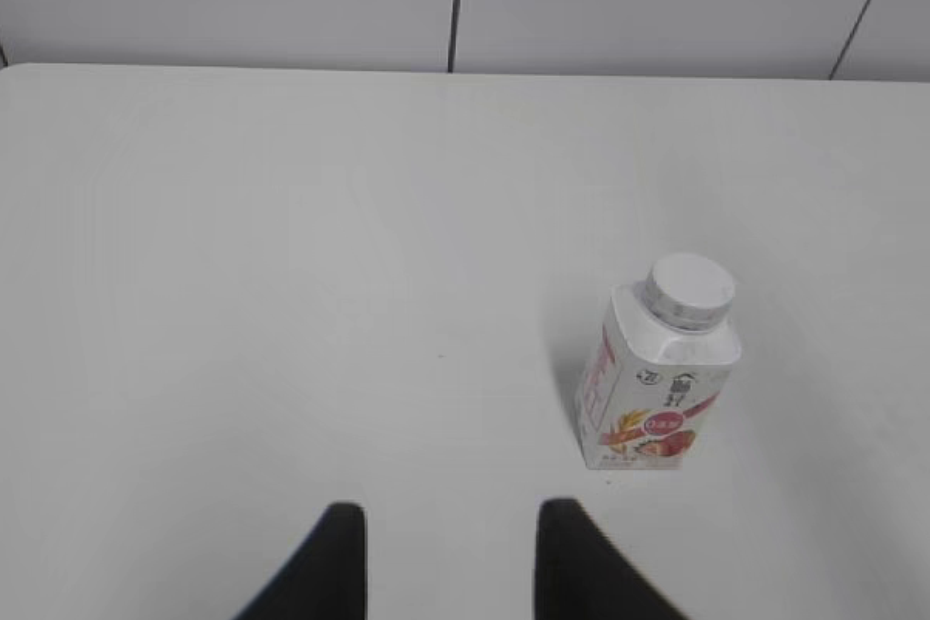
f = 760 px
[INFO] measured fingertip distance to the bottle near x=655, y=384 (mm): 256
